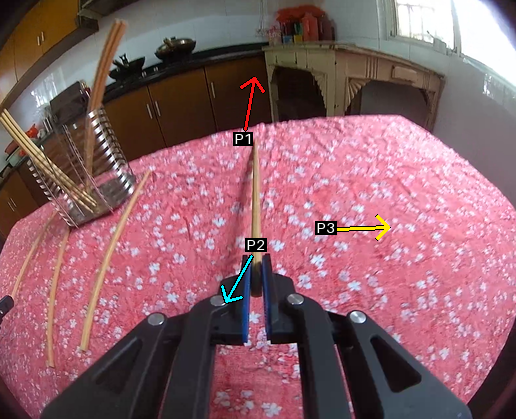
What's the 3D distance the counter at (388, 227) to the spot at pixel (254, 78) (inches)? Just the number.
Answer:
51.5
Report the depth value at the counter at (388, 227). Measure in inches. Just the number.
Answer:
6.6
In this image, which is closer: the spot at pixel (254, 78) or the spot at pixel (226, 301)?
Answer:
spot at pixel (226, 301)
